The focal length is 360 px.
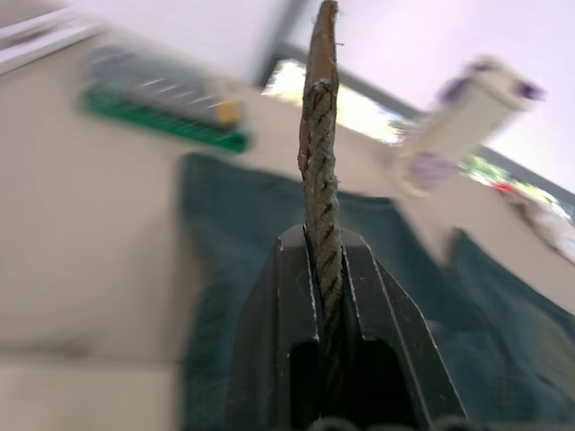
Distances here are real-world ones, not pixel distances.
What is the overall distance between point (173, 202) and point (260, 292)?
22.6cm

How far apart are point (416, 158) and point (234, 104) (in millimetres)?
243

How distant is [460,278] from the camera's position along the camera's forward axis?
14.96 inches

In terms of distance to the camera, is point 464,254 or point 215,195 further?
point 464,254

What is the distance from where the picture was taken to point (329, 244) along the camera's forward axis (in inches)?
2.77

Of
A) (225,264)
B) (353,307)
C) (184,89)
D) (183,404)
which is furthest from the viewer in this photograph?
(184,89)

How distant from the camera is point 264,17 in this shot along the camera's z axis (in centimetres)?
61.6

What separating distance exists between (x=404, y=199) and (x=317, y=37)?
1.392 feet

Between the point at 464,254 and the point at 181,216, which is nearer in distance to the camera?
the point at 181,216

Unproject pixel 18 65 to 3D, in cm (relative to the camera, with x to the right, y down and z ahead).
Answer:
(-23.9, -13.3, 31.1)

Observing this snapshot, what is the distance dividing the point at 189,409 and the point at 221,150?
23.9 centimetres

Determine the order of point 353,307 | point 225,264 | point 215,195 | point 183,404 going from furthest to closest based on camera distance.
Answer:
1. point 215,195
2. point 225,264
3. point 183,404
4. point 353,307

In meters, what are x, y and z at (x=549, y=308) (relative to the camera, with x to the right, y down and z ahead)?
(0.332, 0.119, 0.439)

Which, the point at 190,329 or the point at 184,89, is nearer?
the point at 190,329

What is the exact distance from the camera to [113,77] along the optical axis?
1.122 ft

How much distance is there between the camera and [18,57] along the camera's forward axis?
1.036ft

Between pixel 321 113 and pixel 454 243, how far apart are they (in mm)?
420

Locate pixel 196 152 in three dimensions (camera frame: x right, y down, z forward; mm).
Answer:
(-86, -59, 335)

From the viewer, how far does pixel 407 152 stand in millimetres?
473

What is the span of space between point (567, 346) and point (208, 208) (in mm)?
420

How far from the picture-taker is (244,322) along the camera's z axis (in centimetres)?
6.4

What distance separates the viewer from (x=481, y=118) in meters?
0.41

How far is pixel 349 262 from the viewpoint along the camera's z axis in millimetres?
70
